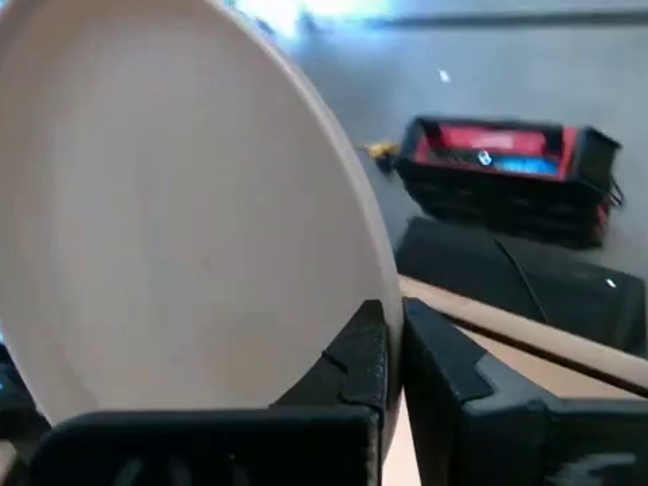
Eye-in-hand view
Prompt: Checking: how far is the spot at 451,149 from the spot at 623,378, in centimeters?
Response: 84.6

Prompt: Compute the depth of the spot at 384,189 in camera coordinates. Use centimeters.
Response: 153.9

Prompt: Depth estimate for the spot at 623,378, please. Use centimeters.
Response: 33.0

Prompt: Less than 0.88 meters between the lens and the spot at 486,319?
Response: Yep.

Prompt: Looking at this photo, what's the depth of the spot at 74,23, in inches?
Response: 5.5

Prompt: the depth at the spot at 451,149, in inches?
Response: 43.2

